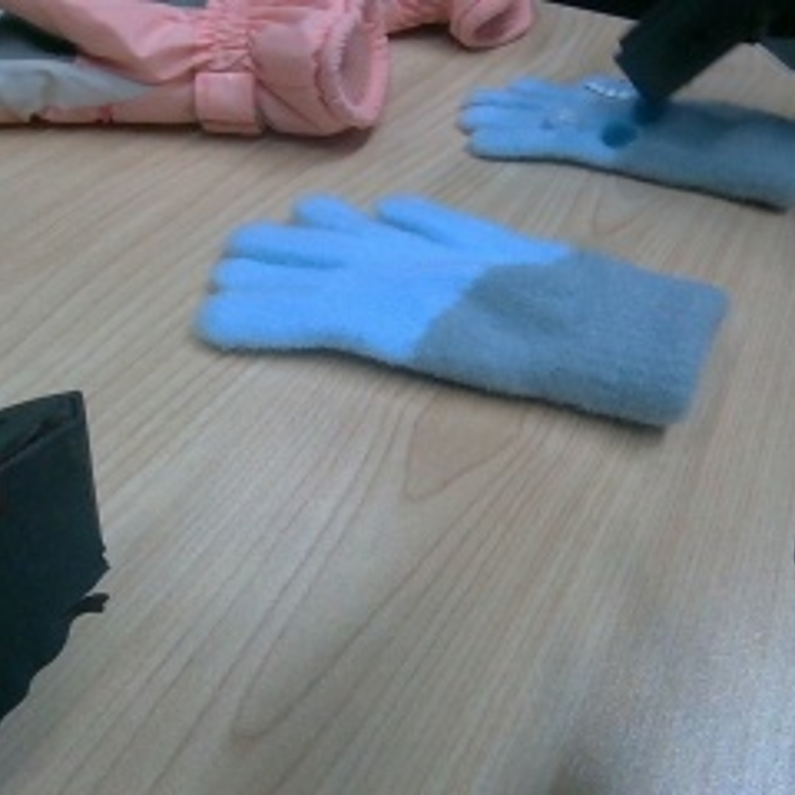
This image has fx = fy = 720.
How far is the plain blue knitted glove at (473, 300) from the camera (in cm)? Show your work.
True size ≈ 13.2 cm
Edges: (226, 256), (708, 342)
Apparent size = sqrt((708 - 226)^2 + (342 - 256)^2) = 490 px
Distance = focal length * true size / apparent size = 720 * 13.2 / 490 = 19.4 cm
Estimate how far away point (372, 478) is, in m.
0.159
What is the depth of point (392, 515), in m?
0.152
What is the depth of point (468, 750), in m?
0.118
